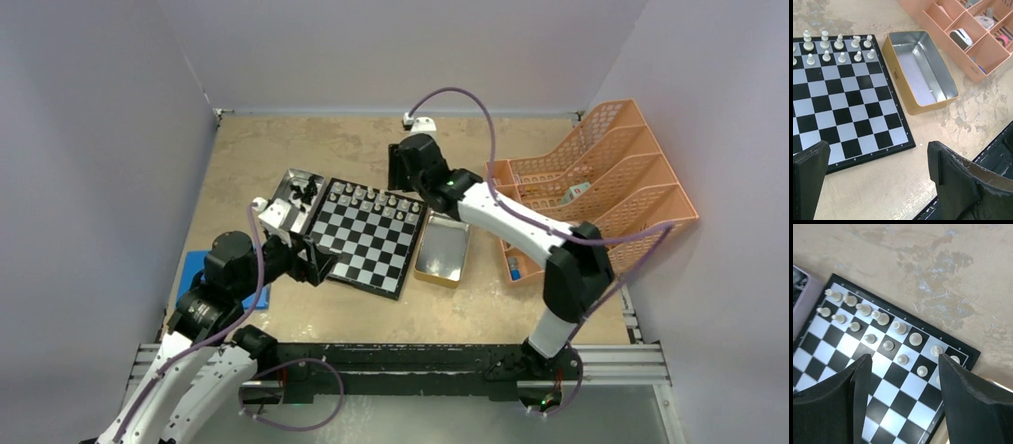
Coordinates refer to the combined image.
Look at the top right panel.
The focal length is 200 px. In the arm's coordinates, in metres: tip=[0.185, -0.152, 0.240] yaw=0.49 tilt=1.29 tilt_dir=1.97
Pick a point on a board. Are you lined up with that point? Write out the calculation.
Board: pixel (826, 110)
Going straight down, the gripper lands at: (846, 179)
Offset right in the picture ≈ -0.051 m
Offset up in the picture ≈ 0.118 m
Picture right, in the arm's axes = (cos(yaw), sin(yaw)) = (cos(0.49), sin(0.49)) = (0.882, 0.471)
Picture up, in the arm's axes = (-sin(yaw), cos(yaw)) = (-0.471, 0.882)
Move = offset right * picture right + offset up * picture up = -0.051 * (0.882, 0.471) + 0.118 * (-0.471, 0.882) = (-0.101, 0.080) m
Goal = tip + move = (0.185, -0.152) + (-0.101, 0.080) = (0.084, -0.072) m
Distance to move = sqrt((-0.101)^2 + 0.080^2) = 0.129 m
Lined up (within 0.02 m)? 0.129 >= 0.02, so no
